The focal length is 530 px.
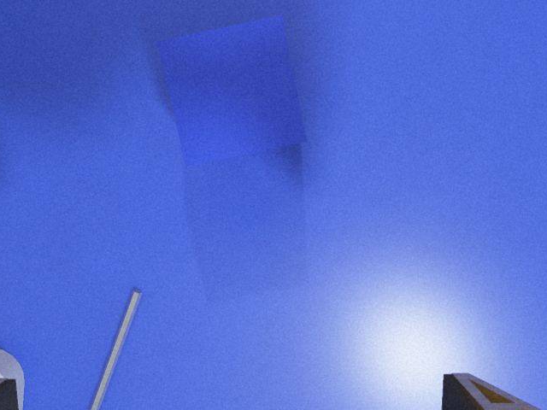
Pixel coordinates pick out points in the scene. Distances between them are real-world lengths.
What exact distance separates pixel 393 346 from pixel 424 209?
5.8 centimetres

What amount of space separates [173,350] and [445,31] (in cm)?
16.6

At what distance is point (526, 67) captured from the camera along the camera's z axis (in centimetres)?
20.1

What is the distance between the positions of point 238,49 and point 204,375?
0.13m

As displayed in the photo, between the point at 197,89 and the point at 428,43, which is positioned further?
the point at 428,43

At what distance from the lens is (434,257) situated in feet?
0.69

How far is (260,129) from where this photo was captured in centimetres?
16.6

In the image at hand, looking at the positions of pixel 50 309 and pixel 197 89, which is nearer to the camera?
pixel 197 89

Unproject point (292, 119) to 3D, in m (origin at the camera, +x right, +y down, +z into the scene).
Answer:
(0.006, -0.027, 0.165)

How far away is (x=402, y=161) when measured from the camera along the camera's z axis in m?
0.21

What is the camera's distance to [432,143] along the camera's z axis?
0.20 meters

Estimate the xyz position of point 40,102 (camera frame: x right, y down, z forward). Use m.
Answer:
(-0.090, -0.040, 0.203)

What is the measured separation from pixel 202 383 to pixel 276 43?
14.1 centimetres

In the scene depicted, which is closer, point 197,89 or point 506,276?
point 197,89

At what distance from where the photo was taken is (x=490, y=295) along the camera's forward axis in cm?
21.4

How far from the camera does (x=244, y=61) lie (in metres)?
0.16

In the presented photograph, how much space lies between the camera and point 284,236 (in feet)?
0.69
